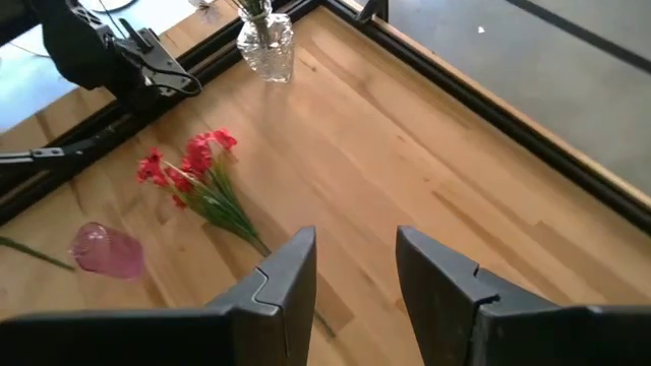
Q: Which half of the photo could you skip when looking for the pink vase, left or right?
A: left
B: right
A: B
Q: If I poke the red sprig on its left side, will it slide toward the centre of the photo?
A: no
B: yes
A: B
Q: If the photo is revealed on screen with an upward wipe, which of the red sprig or the pink vase shows up first?
A: the pink vase
B: the red sprig
A: A
